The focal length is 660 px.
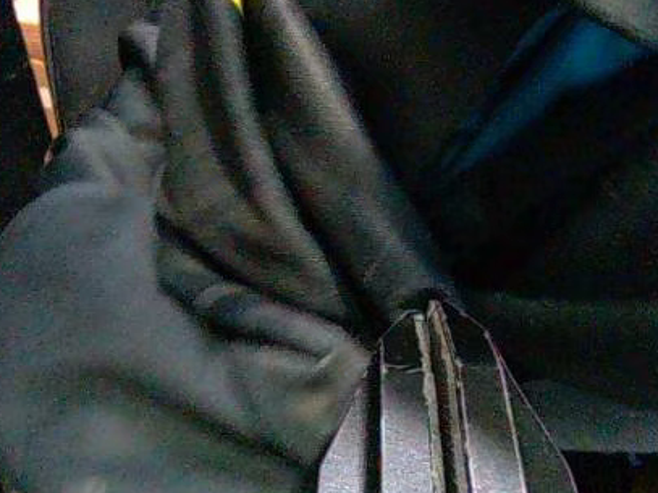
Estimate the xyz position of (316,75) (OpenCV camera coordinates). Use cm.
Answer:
(-0.2, -2.9, 10.9)

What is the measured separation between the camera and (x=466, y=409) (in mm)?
75

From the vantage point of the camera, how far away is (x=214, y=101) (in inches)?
4.67

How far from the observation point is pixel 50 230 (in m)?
0.150

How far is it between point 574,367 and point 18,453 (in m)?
0.098

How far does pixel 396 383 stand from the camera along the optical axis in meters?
0.080

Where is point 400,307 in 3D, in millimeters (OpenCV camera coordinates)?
(11, 10, 101)

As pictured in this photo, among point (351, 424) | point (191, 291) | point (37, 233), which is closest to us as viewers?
point (351, 424)

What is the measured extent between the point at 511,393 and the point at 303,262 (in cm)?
4.5

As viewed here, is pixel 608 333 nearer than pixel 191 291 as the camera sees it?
Yes

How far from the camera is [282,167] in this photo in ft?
0.376

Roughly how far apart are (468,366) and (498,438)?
11 millimetres

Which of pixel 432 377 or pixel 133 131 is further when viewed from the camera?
pixel 133 131

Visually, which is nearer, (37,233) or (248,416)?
(248,416)

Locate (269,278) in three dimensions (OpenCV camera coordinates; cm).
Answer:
(-1.1, 0.6, 11.5)

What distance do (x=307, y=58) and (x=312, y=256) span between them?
0.033 metres

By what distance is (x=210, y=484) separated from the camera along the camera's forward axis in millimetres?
105

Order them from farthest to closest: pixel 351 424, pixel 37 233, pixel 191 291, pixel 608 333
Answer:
pixel 37 233 > pixel 191 291 > pixel 608 333 > pixel 351 424

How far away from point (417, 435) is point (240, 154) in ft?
0.201

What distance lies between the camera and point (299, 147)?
11.1cm

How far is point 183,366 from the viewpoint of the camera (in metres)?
0.115

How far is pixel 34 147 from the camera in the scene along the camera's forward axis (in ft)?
1.063
